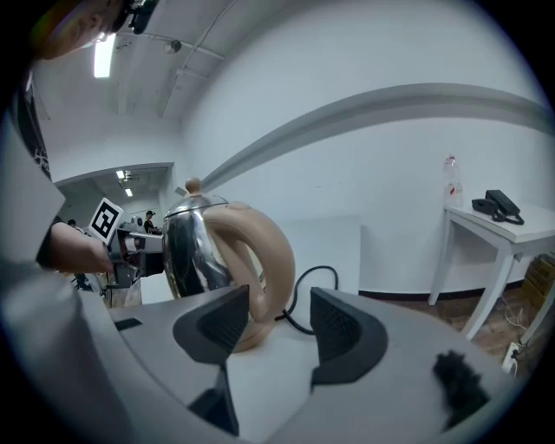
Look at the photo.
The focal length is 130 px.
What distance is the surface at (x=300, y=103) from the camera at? 69.8 centimetres
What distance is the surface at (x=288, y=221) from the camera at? 114.5 centimetres
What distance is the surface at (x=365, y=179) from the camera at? 73.5 centimetres
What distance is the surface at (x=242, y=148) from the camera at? 108.4 centimetres
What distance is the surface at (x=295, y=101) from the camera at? 71.3 centimetres
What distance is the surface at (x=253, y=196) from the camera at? 134.6 centimetres
